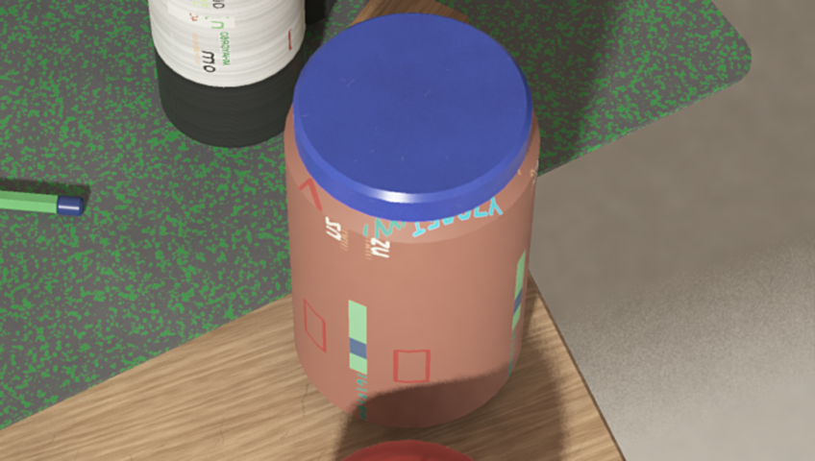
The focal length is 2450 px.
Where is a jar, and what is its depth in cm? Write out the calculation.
Position in the image: (409, 217)
Edges: (288, 226), (533, 214)
Span in pixels = sqrt((533 - 288)^2 + (226 - 214)^2) = 245 px
True span: about 8.4 cm
Depth = focal length * true span / span in pixels = 2450 * 8.4 / 245 = 84.0 cm
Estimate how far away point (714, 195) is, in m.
2.035
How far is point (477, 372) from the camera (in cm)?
88.3
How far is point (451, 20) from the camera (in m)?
0.830
